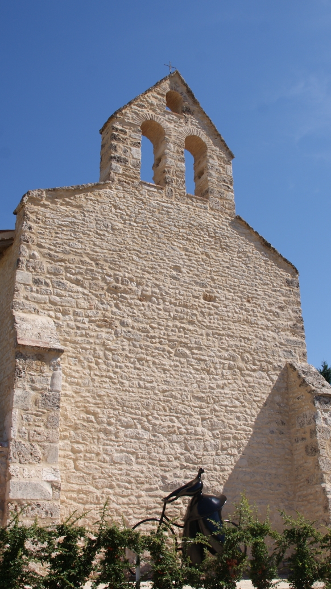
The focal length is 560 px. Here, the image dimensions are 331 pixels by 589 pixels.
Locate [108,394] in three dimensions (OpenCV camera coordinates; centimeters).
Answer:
(-85, 149, 843)

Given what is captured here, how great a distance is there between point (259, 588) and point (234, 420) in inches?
139

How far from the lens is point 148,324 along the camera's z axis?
363 inches

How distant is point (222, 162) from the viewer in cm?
1147

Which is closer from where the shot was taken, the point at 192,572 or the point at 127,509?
the point at 192,572

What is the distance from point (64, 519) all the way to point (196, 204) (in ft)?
19.7

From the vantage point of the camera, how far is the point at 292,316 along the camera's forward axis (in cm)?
1088

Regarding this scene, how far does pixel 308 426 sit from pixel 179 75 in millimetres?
7465

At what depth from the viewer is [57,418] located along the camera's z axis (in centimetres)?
749

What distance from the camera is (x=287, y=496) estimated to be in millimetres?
9470

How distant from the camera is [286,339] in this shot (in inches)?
418

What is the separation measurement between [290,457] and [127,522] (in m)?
3.33

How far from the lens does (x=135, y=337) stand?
900cm

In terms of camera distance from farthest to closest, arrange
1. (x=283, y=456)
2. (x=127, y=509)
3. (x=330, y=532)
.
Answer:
(x=283, y=456), (x=127, y=509), (x=330, y=532)

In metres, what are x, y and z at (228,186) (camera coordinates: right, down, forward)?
(1.29, -2.21, 11.34)

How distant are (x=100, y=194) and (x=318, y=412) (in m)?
5.28

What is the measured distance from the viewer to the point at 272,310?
10.7 m

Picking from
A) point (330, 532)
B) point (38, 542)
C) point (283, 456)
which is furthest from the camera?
point (283, 456)

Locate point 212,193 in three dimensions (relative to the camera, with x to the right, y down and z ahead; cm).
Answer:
(94, -202, 1108)

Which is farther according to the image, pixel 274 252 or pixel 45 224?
pixel 274 252

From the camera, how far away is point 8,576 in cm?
488

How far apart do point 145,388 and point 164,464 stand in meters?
1.16

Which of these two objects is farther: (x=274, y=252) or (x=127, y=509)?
(x=274, y=252)
